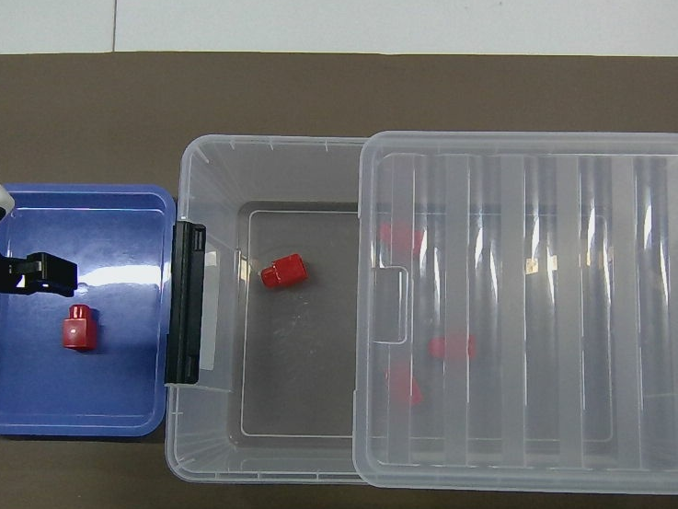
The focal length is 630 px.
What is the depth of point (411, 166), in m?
0.699
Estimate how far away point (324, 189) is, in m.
0.880
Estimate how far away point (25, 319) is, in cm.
85.1
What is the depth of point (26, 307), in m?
0.850
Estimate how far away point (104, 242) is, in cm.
86.9
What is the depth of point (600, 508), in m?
0.830
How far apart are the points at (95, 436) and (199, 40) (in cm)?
57.1
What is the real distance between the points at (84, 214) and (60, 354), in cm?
19.6
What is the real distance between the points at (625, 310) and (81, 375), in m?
0.688
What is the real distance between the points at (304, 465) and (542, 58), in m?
0.660
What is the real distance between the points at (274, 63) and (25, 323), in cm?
49.5
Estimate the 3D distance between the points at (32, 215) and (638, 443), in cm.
83.0
